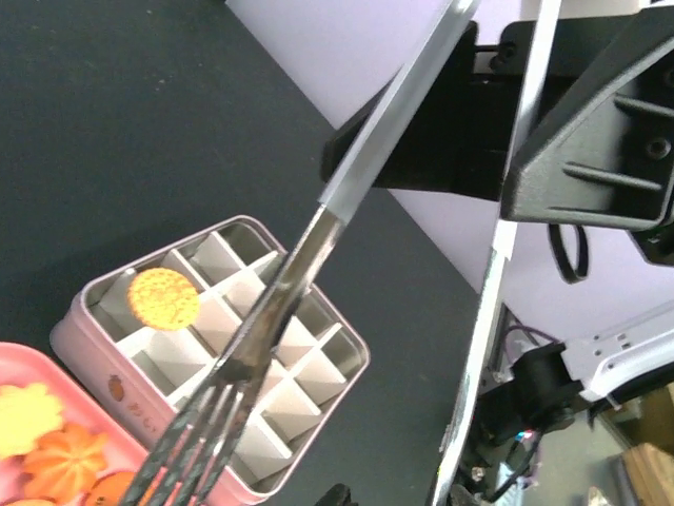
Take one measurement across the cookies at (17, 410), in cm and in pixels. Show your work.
Physical size ≈ 3.7 cm
Edges: (16, 386), (21, 454)
Apparent size = √((21 - 16)² + (454 - 386)²) = 68 px
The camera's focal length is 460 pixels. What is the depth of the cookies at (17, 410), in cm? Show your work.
Depth = focal length · physical size / apparent size = 460 · 3.7 / 68 = 25.0 cm
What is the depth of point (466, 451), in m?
0.526
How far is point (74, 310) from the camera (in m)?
0.277
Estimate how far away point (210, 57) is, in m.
0.632
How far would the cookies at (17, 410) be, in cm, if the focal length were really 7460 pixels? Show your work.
Depth = focal length · physical size / apparent size = 7460 · 3.7 / 68 = 405.9 cm
